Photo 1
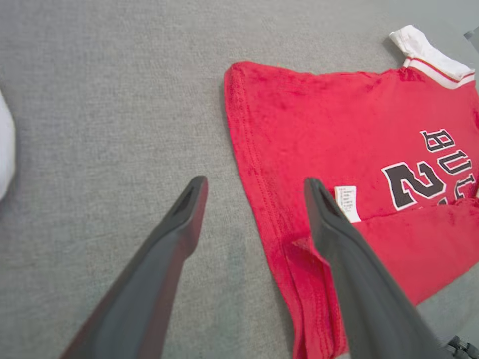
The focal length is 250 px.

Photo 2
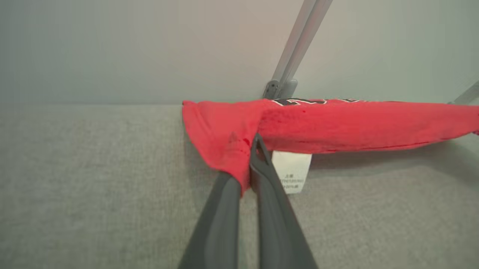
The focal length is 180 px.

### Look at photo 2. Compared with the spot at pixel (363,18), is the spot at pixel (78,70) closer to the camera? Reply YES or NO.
YES

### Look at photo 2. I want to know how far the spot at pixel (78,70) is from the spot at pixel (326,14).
approx 22.3 in

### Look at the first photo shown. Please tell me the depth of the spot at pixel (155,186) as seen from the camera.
Around 6.5 in.

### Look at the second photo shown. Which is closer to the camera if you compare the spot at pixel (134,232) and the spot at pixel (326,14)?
That would be the spot at pixel (134,232).

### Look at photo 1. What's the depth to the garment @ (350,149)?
It's roughly 9.0 in from the lens.

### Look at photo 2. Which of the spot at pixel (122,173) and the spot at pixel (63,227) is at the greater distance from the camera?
I'd go with the spot at pixel (122,173).

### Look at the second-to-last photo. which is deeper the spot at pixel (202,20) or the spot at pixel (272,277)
The spot at pixel (202,20), by depth.

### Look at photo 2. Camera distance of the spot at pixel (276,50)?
I'd estimate 17.8 in.

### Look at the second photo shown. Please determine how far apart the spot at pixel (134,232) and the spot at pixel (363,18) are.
23.8 in or so.

